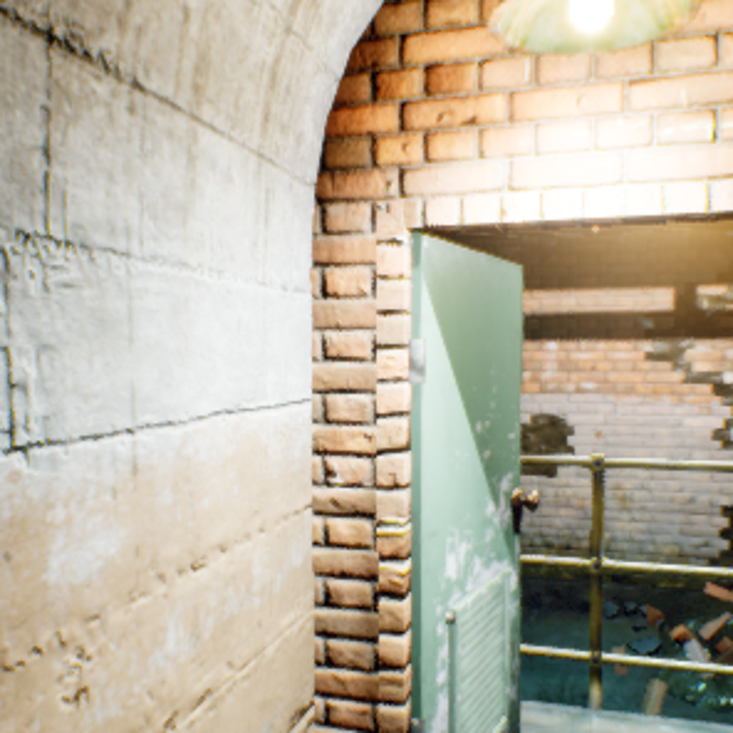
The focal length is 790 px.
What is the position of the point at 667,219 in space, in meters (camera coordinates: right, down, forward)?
(0.85, -0.41, 2.25)

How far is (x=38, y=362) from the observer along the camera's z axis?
1317mm

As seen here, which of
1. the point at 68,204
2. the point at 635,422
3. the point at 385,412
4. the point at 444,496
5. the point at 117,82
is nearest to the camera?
the point at 68,204

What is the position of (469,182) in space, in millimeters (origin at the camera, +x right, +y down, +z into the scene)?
(302, -540, 2353)

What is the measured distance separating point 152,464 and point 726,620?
6011 millimetres

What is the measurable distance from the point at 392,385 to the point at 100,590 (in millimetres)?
1156

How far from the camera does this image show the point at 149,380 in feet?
5.36

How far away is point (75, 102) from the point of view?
1.40m

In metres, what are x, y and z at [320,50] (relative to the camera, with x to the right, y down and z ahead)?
(-0.13, -0.89, 2.28)

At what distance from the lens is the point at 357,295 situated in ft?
8.07

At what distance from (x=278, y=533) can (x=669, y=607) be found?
5426 mm

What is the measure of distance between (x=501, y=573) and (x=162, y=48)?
2.31 meters

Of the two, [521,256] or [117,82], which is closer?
[117,82]

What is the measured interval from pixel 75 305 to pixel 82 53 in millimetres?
440

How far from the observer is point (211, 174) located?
187 cm

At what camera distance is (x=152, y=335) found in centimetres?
164

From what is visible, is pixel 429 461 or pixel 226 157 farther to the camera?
pixel 429 461

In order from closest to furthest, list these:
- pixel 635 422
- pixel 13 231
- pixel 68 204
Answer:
pixel 13 231 < pixel 68 204 < pixel 635 422

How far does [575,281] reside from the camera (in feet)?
22.2

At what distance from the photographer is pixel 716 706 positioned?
18.4 feet

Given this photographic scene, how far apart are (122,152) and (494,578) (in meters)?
2.19

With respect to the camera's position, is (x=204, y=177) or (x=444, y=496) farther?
(x=444, y=496)

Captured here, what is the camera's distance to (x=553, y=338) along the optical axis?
6906 millimetres
